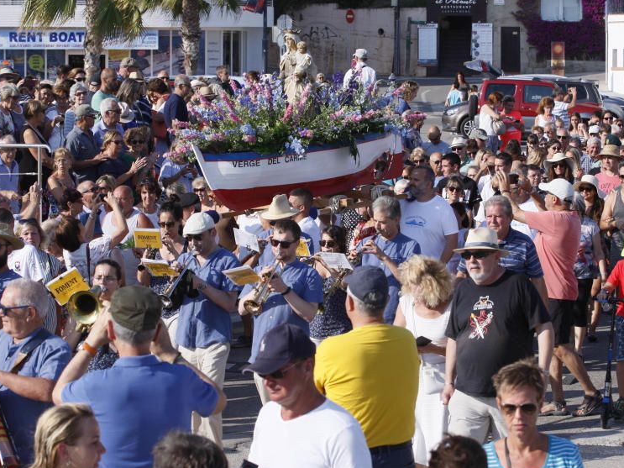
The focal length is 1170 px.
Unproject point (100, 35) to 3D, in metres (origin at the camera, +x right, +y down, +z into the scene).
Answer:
(-4.90, -4.59, 27.23)

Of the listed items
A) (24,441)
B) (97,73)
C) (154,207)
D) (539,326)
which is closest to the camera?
(24,441)

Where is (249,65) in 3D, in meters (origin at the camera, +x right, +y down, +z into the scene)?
(-2.62, -7.01, 48.68)

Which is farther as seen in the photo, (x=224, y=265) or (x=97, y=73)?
(x=97, y=73)

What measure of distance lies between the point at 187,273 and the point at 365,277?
230 cm

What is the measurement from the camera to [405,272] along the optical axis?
753 centimetres

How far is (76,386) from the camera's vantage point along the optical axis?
5.08 meters

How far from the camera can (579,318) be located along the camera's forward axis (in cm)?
1047

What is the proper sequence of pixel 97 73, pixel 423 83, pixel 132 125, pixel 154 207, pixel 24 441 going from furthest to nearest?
1. pixel 423 83
2. pixel 97 73
3. pixel 132 125
4. pixel 154 207
5. pixel 24 441

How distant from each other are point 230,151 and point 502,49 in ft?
143

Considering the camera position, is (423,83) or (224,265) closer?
(224,265)

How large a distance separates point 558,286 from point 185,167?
5102 millimetres

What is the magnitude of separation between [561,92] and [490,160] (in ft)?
35.2

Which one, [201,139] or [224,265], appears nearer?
[224,265]

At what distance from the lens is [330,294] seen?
833 cm

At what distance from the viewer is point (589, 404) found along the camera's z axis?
9622 mm

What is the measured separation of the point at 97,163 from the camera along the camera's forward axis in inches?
506

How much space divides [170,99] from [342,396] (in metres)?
10.4

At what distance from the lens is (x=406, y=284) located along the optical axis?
24.5 feet

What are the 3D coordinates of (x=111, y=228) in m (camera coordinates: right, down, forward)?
(-1.75, -0.04, 10.26)

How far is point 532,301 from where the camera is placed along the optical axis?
7042mm

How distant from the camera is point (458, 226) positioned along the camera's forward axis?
402 inches

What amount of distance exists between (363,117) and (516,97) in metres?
17.6
